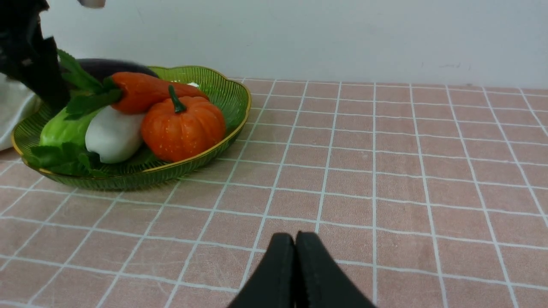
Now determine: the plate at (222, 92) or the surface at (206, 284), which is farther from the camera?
plate at (222, 92)

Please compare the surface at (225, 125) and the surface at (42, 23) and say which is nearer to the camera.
surface at (225, 125)

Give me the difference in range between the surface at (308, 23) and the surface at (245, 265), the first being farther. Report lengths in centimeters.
24.1

